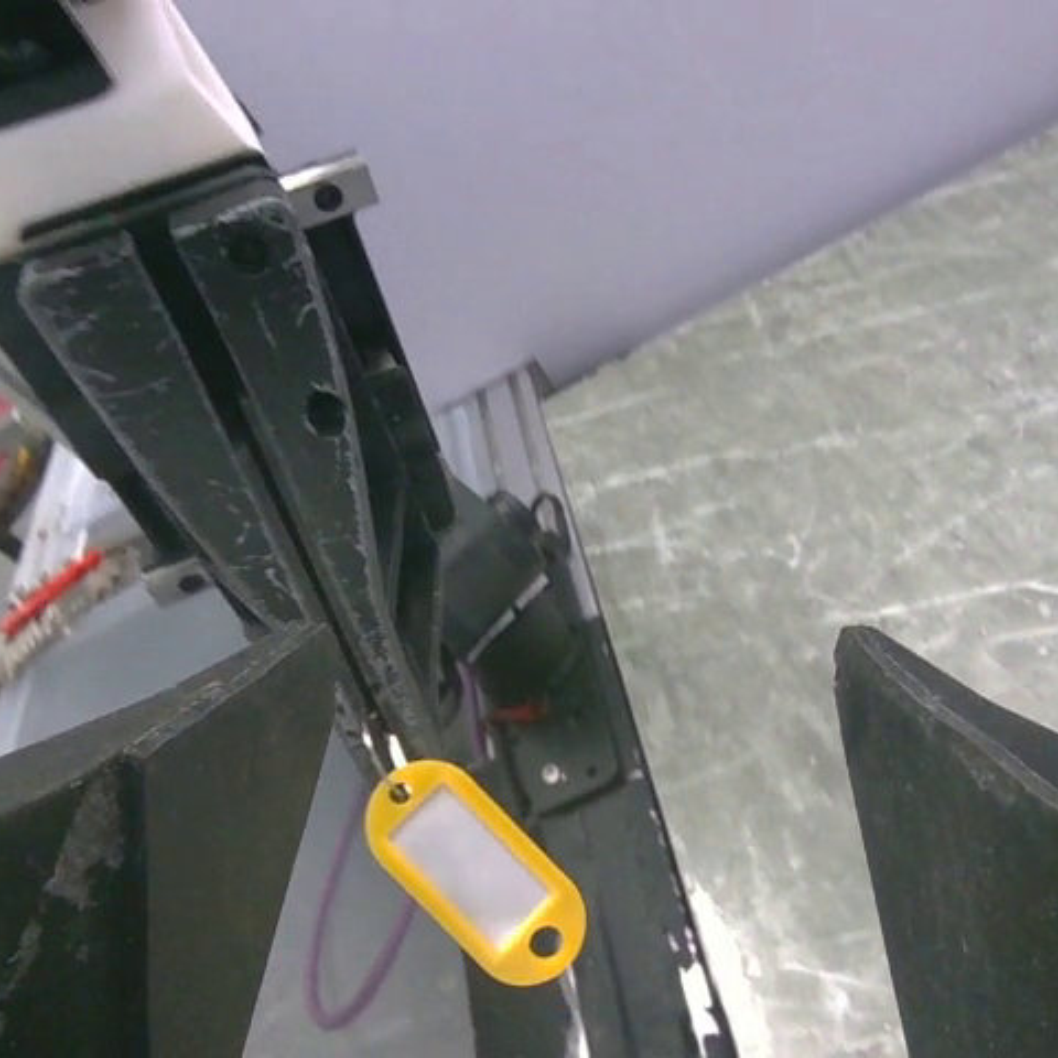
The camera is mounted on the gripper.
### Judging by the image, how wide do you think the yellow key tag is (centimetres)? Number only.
2.2

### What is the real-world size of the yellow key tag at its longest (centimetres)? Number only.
4.8

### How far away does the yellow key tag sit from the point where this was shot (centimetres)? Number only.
17.7

